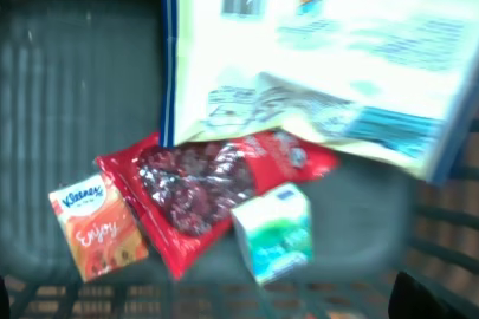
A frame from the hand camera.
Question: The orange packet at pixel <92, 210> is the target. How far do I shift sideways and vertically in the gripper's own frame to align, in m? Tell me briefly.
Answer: Shift 0.079 m to the left and 0.090 m down.

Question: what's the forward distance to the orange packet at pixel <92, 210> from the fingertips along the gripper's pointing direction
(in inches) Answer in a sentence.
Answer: Projected onto the approach axis, the distance from the fingertips to the orange packet at pixel <92, 210> comes to 6.6 in.

